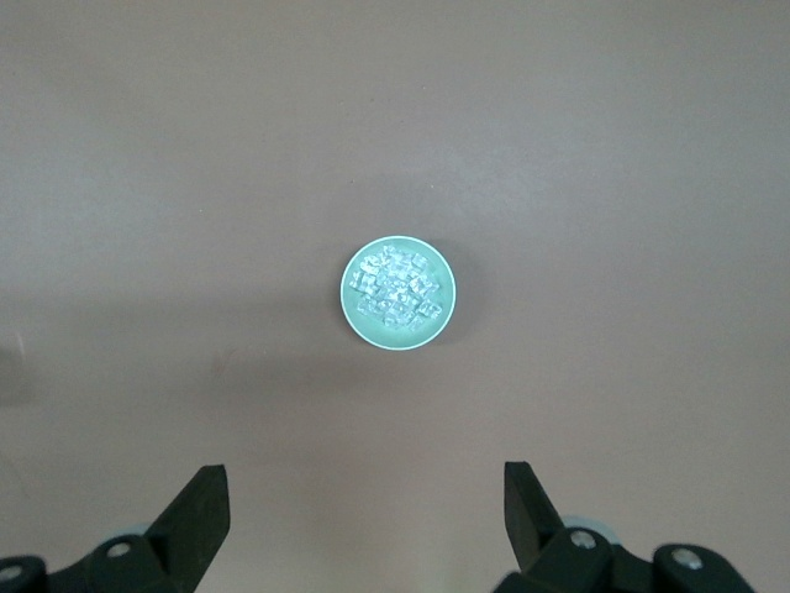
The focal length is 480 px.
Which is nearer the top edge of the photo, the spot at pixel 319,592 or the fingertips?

the fingertips

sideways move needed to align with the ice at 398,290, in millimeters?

15 millimeters to the right

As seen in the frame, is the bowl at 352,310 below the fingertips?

no

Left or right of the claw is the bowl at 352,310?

left

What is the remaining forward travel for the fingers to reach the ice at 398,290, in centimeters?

42.6 centimeters

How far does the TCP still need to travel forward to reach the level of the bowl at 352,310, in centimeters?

42.0 centimeters

